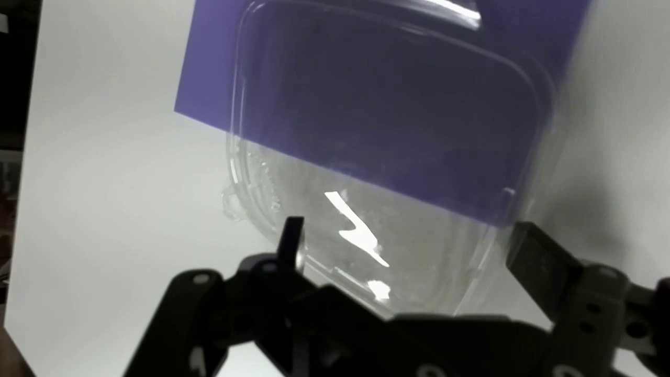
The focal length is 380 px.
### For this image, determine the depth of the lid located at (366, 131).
21.3 centimetres.

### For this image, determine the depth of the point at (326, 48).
22.8 centimetres.

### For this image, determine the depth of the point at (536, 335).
9.1 centimetres.

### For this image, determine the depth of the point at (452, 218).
18.7 centimetres.

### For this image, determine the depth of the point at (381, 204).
20.9 centimetres.

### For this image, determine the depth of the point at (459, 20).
18.4 centimetres.

